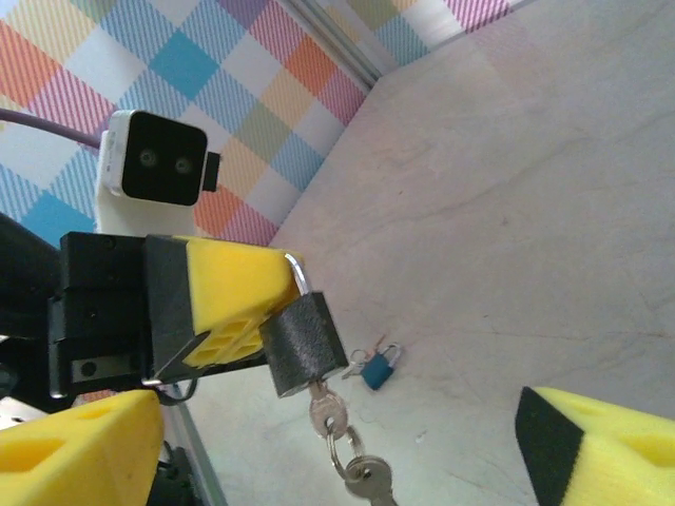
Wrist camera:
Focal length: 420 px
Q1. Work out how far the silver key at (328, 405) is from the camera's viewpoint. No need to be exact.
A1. Its depth is about 139 mm.

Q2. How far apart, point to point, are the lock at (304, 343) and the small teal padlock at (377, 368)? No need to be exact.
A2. 225 mm

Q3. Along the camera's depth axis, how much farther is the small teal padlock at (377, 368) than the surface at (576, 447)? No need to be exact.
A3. Estimated 280 mm.

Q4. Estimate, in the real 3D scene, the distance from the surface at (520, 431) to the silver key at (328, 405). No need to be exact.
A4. roughly 65 mm

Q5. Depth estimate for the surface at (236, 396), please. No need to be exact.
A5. The camera is 527 mm from the surface at (236, 396).

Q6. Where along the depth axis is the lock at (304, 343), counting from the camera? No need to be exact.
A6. The depth is 141 mm.

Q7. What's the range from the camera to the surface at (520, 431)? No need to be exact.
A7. It's 92 mm away.

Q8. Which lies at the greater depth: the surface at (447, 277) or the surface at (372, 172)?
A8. Farther: the surface at (372, 172)

